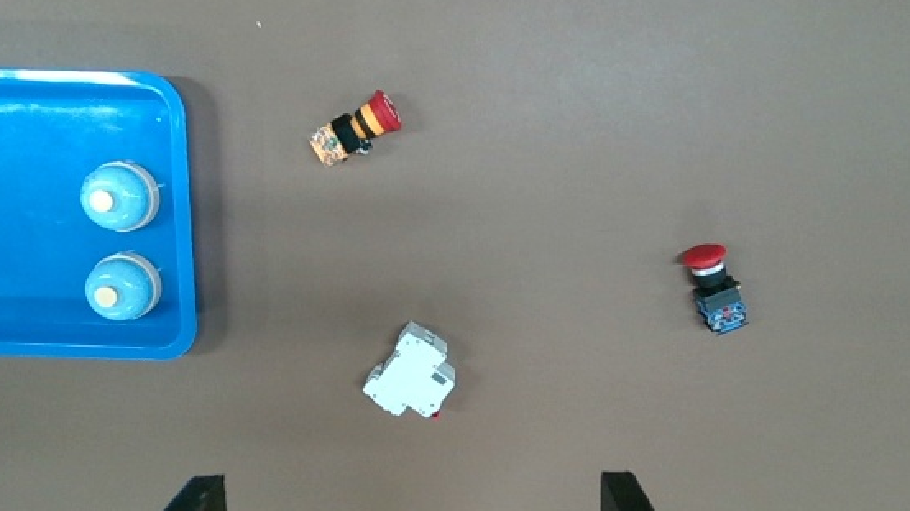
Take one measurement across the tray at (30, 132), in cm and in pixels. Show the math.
Actual size ≈ 26.2 cm
Opposite edges: (61, 71), (61, 355)
Size in the image = 355 − 71 = 284 px
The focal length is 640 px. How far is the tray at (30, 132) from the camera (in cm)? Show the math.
Depth = focal length × actual size ÷ size in the image = 640 × 26.2 ÷ 284 = 59.0 cm
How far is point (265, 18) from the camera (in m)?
0.56
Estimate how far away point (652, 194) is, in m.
0.58
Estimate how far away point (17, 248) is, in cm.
61.0
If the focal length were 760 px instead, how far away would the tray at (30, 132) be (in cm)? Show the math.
Depth = focal length × actual size ÷ size in the image = 760 × 26.2 ÷ 284 = 70.1 cm
